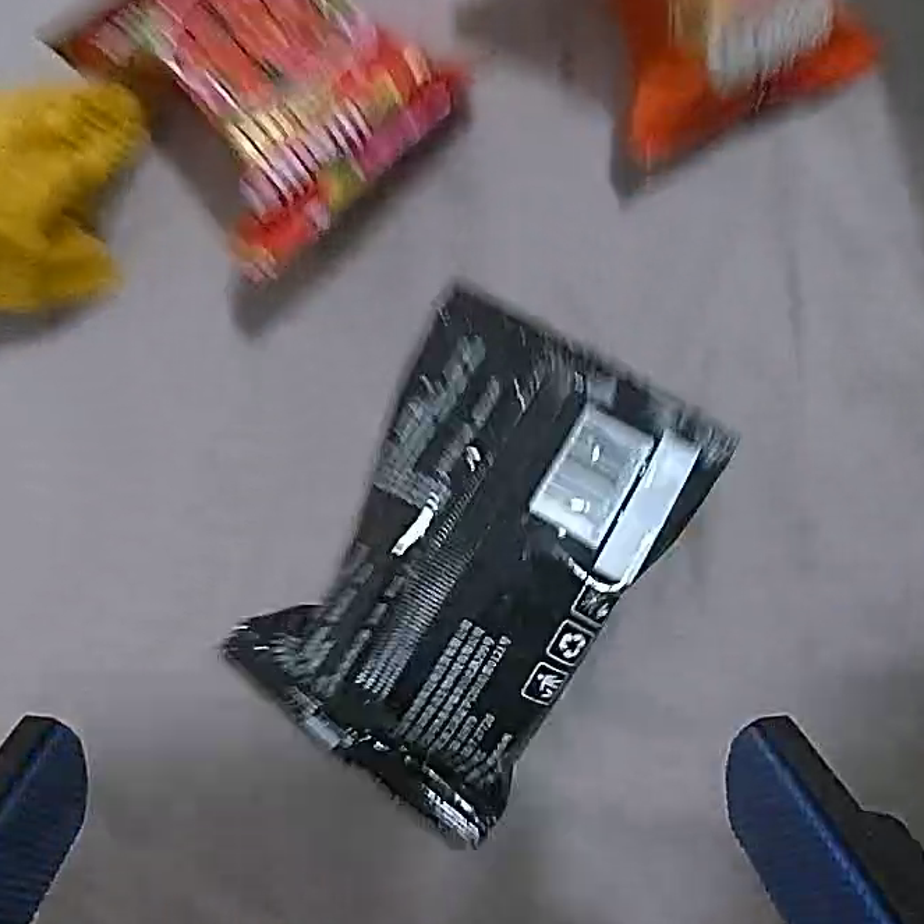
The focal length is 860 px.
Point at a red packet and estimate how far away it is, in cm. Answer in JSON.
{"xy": [264, 80], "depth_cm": 19.7}
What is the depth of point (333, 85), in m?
0.20
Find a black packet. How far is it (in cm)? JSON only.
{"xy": [488, 569], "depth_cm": 19.6}
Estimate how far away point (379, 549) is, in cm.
20.8
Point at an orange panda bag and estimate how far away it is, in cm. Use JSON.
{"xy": [700, 0], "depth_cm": 16.4}
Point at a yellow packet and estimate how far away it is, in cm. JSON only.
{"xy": [4, 199], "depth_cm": 20.9}
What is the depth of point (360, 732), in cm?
20.0
